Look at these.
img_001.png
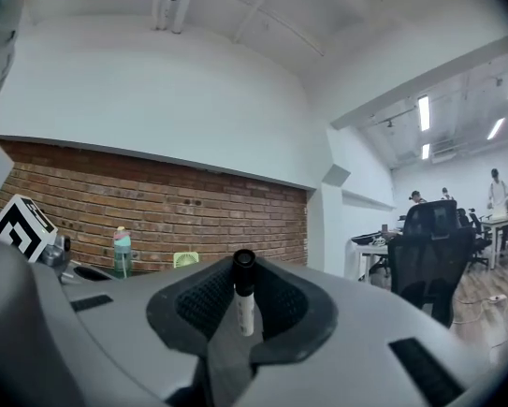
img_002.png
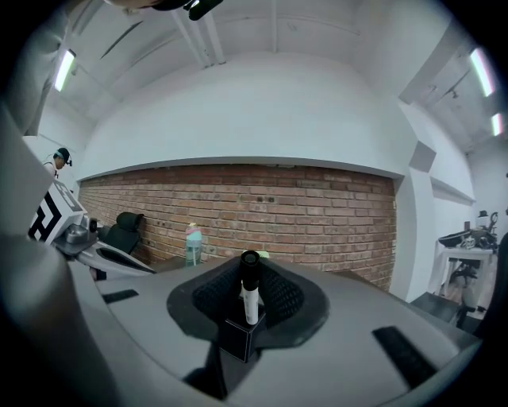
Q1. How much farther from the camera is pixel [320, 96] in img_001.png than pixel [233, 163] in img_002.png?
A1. 1.9 ft

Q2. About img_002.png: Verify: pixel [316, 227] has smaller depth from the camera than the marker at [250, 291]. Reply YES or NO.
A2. NO

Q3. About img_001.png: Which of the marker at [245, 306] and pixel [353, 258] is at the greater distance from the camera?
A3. pixel [353, 258]

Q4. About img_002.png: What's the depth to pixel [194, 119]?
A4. 2.5 ft

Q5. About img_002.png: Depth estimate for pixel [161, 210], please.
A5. 2.7 ft

